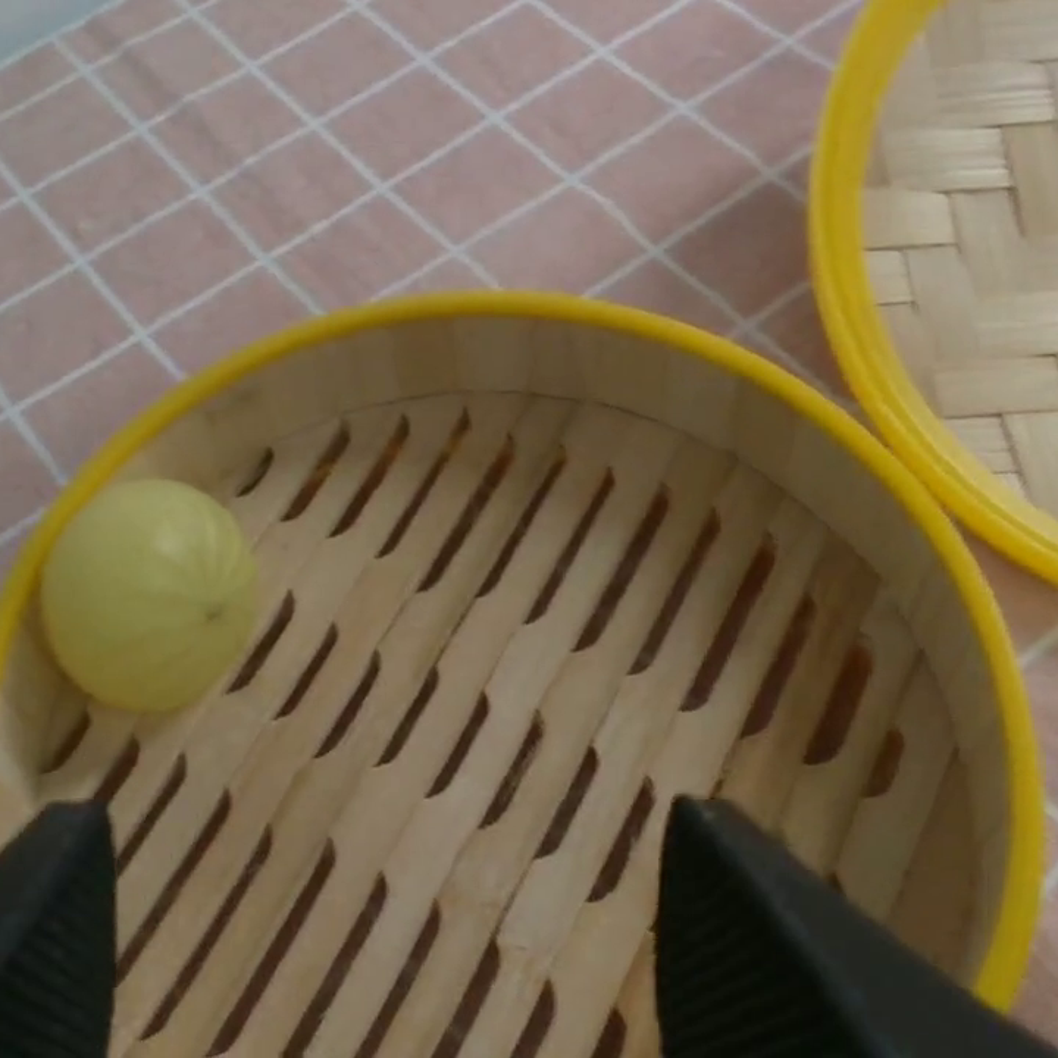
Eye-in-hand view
Q1. Please work out how wide the pale yellow bun is.
A1. approx. 5.4cm

